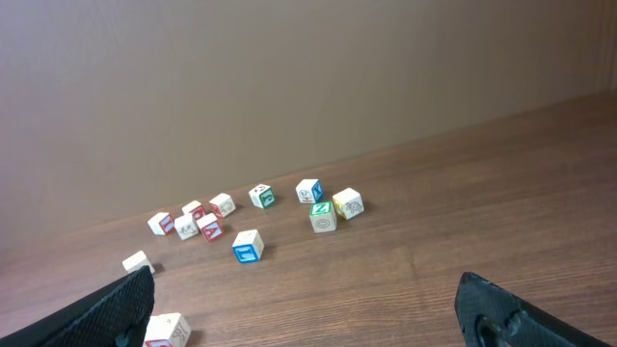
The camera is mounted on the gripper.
- Relative to my gripper, is the blue-lettered cube at <247, 247> on the left or the right?
- left
- In the approach direction, what's the distance between the fingertips and the blue-lettered cube at <247, 247>? (Unit: mm)
- roughly 265 millimeters
